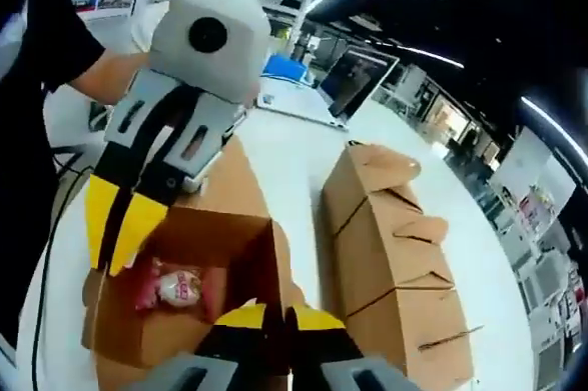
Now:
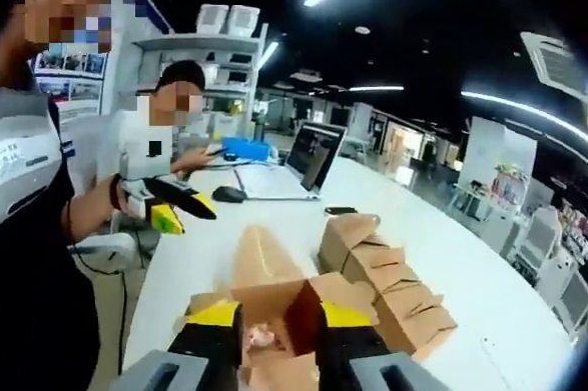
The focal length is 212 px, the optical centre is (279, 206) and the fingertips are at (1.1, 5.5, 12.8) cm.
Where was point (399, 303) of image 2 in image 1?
[415, 316]
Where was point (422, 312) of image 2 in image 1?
[443, 344]
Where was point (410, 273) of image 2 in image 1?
[442, 265]
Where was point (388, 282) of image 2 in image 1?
[410, 268]
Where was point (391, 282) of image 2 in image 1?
[414, 271]
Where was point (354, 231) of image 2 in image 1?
[379, 171]
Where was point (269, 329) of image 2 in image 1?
[194, 285]
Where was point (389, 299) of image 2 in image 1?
[403, 300]
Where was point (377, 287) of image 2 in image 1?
[392, 270]
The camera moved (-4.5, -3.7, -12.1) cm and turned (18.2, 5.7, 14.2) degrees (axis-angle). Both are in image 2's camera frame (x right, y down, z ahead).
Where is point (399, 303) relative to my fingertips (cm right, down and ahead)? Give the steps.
In image 1: (415, 316)
Lens distortion: too large to triangulate
Estimated depth ~ 21.7 cm
Right of the camera ~ 15.2 cm
Down from the camera ~ 12.3 cm
From the fingertips = (right, down, depth) - fingertips = (15.2, 12.3, 21.7) - (1.1, 5.5, 12.8) = (14.1, 6.8, 8.9) cm
Between the fingers? no
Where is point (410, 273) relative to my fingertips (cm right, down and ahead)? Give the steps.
In image 1: (442, 265)
Lens distortion: too large to triangulate
Estimated depth ~ 26.8 cm
Right of the camera ~ 20.1 cm
Down from the camera ~ 10.3 cm
From the fingertips = (right, down, depth) - fingertips = (20.1, 10.3, 26.8) - (1.1, 5.5, 12.8) = (19.0, 4.8, 14.0) cm
Between the fingers? no
